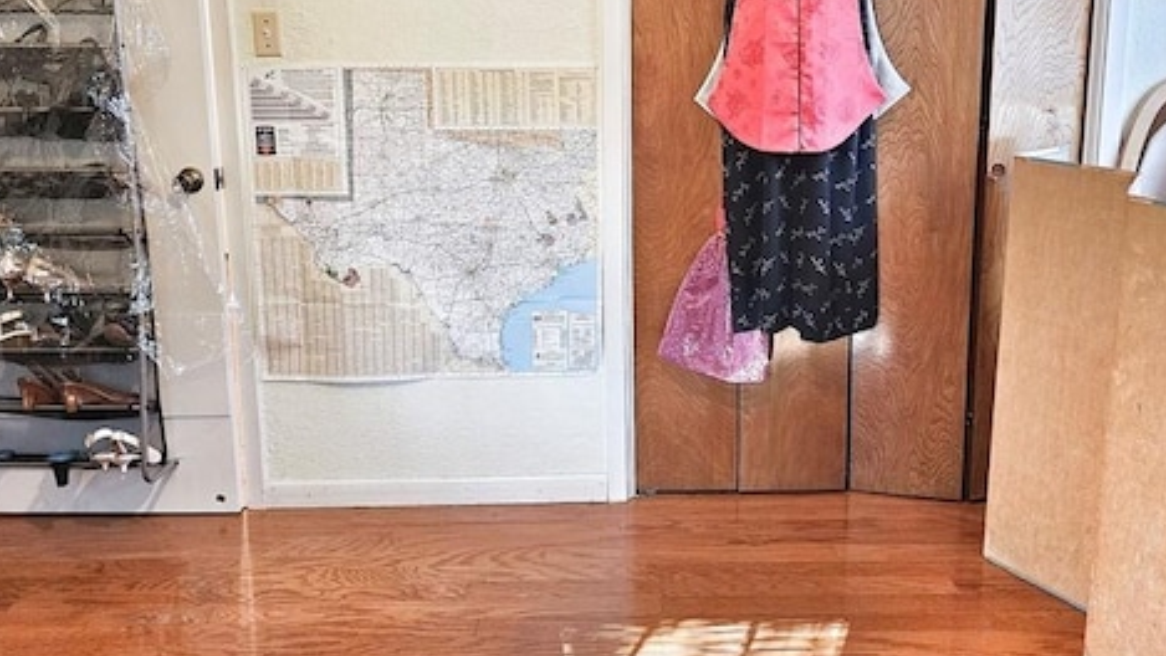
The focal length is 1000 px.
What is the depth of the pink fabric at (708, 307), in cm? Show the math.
Opposite edges: (716, 230), (717, 381)
Actual span ≈ 38.4 cm
Span in the image = √((717 − 716)² + (381 − 230)²) = 151 px
Distance = focal length × actual span ÷ span in the image = 1000 × 38.4 ÷ 151 = 254.3 cm
